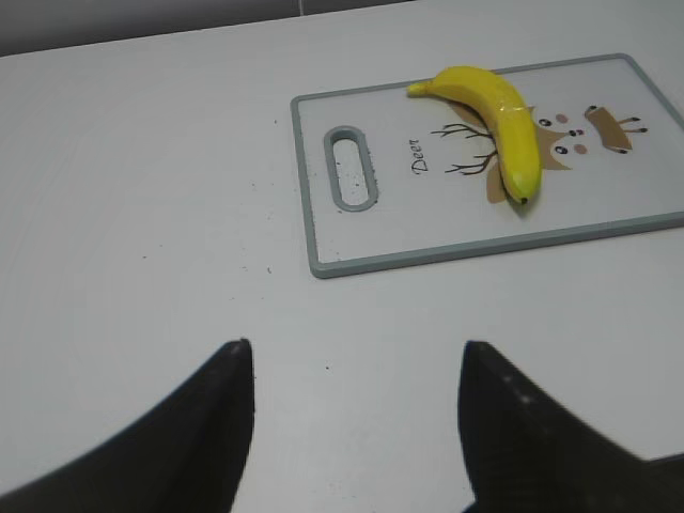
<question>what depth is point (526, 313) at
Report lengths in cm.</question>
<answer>39.9 cm</answer>
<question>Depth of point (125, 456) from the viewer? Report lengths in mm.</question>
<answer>73 mm</answer>
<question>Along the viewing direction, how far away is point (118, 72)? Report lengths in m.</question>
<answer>0.615 m</answer>
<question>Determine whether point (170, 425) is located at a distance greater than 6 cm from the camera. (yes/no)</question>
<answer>Yes</answer>
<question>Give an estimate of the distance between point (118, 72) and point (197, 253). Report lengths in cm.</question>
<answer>29.9 cm</answer>
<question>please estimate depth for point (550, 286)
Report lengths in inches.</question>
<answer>16.2 in</answer>
